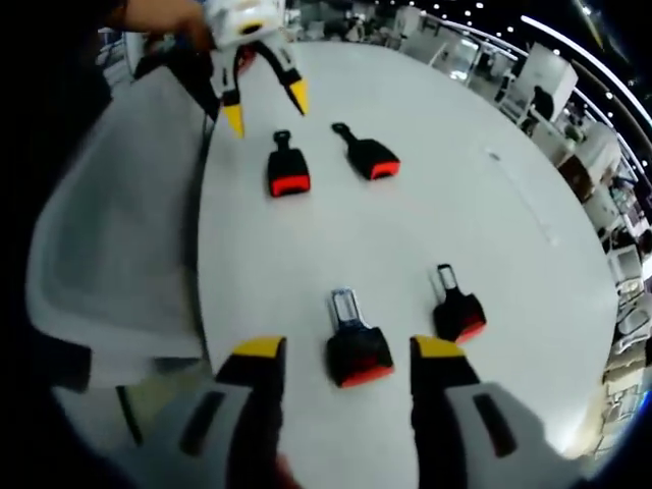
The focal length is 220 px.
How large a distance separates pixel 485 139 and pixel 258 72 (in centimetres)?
75.7

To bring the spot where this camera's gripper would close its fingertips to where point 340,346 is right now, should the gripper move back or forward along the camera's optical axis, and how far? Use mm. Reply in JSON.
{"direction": "forward", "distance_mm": 34}

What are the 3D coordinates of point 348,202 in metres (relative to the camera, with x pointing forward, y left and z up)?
(0.258, -0.018, 0.055)

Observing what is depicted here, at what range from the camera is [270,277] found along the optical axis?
0.20 metres

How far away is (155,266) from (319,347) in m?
0.18

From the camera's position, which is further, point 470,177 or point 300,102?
point 470,177

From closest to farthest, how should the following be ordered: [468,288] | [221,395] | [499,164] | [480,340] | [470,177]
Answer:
[221,395] → [480,340] → [468,288] → [470,177] → [499,164]

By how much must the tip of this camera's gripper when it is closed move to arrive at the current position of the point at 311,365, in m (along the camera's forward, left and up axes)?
(0.042, 0.024, -0.041)

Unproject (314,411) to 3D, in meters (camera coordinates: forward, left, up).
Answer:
(0.147, 0.017, -0.141)

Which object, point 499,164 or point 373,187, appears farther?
point 499,164

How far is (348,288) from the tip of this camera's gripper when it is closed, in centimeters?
8.2

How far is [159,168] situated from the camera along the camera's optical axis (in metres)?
0.19

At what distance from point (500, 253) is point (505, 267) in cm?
2.3

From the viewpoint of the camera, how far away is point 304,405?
148 millimetres

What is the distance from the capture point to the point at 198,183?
0.28 metres

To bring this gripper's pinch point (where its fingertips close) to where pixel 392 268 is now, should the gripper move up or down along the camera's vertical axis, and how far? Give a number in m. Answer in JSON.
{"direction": "up", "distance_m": 0.040}

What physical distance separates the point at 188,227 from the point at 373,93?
536 millimetres

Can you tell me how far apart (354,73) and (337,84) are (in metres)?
0.16

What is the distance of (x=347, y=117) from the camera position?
0.37 meters

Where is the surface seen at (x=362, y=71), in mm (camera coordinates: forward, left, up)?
(583, -100, 635)

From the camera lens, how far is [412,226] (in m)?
0.25

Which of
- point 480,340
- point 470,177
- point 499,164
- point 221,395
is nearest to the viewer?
point 221,395

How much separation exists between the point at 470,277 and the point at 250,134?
399 millimetres

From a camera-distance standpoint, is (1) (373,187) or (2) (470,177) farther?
(2) (470,177)

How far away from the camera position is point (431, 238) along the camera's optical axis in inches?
9.58

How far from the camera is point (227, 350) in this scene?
0.16 metres

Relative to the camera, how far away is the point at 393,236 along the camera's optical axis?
0.24 m
